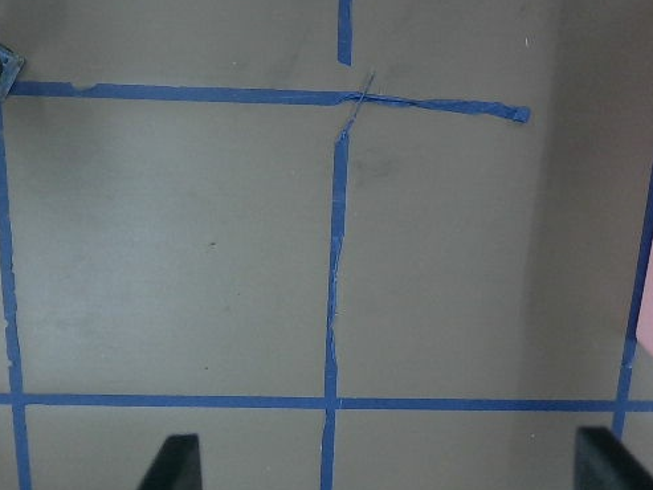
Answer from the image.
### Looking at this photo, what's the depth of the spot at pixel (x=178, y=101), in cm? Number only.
42.7

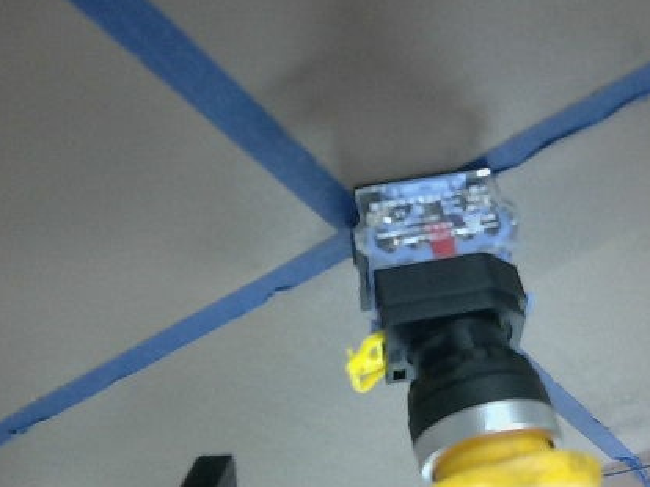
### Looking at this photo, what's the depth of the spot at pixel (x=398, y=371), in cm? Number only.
15.9

